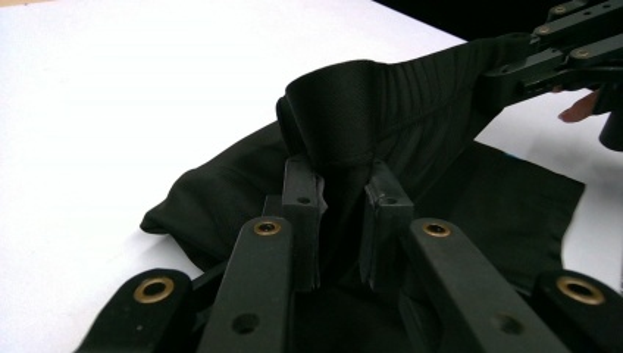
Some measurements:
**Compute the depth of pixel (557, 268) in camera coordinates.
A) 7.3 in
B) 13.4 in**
A)

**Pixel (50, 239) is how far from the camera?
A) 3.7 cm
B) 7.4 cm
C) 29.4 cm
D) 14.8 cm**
D)

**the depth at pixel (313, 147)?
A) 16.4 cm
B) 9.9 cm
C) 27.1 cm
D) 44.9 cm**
B)

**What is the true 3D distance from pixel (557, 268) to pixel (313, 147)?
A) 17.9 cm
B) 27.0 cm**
A)

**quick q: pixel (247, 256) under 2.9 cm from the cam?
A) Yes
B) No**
B)

